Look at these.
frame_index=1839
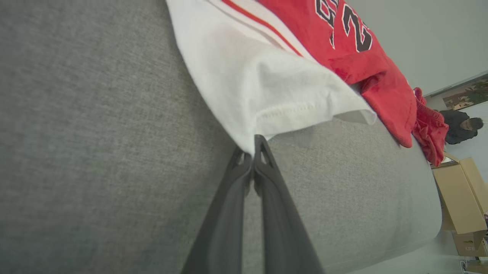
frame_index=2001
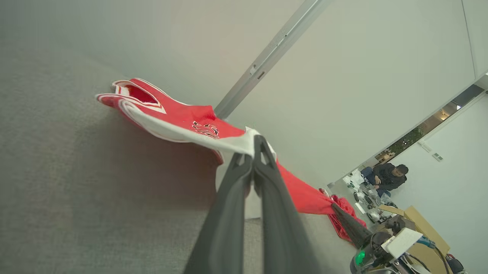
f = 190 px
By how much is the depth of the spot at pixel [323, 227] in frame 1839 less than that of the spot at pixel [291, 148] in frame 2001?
90.6 centimeters.

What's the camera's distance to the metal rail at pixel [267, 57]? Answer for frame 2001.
~69.1 centimeters.

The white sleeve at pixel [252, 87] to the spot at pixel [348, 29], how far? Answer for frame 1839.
~22.0 centimeters.

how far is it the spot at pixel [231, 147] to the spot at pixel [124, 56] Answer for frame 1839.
~6.9 centimeters.

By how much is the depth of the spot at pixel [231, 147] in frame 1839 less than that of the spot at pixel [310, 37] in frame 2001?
56.9 centimeters.

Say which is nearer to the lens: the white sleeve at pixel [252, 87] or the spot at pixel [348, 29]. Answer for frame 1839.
The white sleeve at pixel [252, 87].

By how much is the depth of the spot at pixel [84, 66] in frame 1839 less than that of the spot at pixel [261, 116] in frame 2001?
79.3 centimeters.

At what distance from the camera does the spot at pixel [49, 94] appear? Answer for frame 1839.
~6.6 centimeters.

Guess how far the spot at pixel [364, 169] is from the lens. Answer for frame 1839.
~19.7 centimeters.

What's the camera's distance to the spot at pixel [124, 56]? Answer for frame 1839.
~8.3 centimeters.

